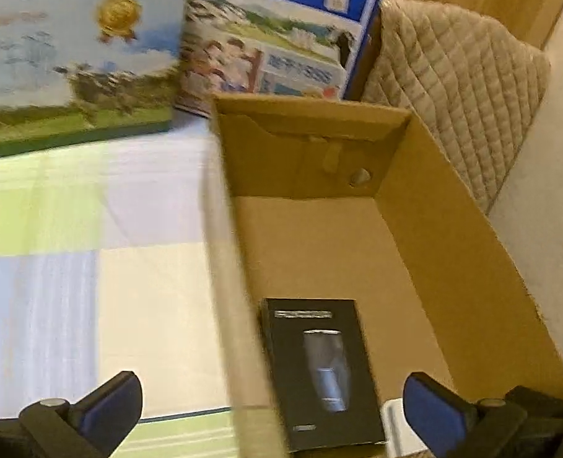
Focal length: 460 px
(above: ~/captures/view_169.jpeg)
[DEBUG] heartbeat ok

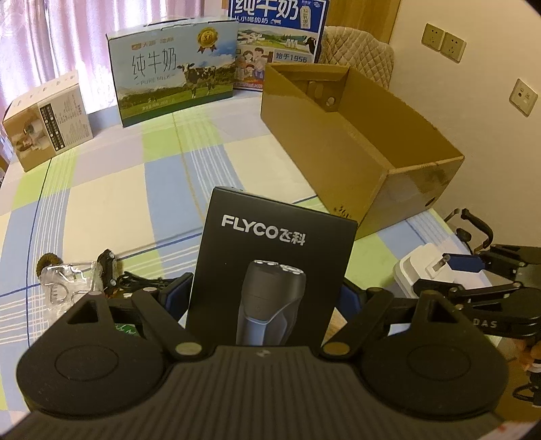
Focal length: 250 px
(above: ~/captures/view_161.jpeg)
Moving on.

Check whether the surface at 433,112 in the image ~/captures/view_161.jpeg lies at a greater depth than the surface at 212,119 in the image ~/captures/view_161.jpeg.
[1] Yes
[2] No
[1]
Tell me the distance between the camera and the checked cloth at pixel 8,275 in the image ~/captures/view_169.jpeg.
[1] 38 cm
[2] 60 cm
[1]
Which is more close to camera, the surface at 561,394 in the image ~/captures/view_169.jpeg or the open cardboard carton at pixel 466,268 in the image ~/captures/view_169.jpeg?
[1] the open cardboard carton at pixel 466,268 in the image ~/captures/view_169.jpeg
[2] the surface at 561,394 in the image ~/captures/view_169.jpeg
[2]
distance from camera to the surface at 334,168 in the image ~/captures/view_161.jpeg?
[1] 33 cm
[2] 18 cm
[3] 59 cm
[1]
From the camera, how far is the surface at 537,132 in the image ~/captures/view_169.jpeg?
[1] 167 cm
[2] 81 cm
[2]
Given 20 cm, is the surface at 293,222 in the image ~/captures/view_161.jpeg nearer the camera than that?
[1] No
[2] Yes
[2]
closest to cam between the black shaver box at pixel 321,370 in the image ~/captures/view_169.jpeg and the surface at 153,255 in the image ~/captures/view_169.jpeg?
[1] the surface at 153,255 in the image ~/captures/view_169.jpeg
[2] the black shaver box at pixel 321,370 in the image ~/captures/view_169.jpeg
[2]
